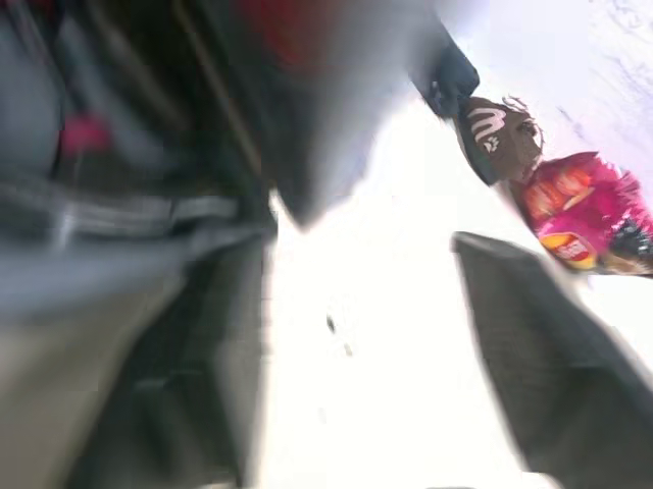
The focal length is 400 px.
Say how far pixel <372, 270> is from pixel <601, 148>. Use inches. Answer in JSON. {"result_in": 21.2}
How far from the camera would you say pixel <526, 338> is, in inches? Answer in JSON. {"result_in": 2.7}
distance camera pixel <601, 148>
Use inches. Answer in JSON. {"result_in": 22.8}
